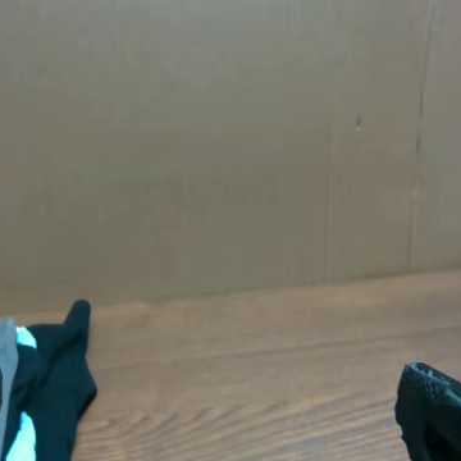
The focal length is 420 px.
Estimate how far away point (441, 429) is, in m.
0.08
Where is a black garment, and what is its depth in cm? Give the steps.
Position in the image: (54, 384)
Endpoints: (16, 375), (94, 388)
Size in pixels = sqrt((94 - 16)^2 + (388 - 375)^2) = 79 px
Real size: about 8.5 cm
Depth = focal length * real size / size in pixels = 420 * 8.5 / 79 = 45.2 cm
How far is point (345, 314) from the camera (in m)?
0.59
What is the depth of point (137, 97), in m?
0.56
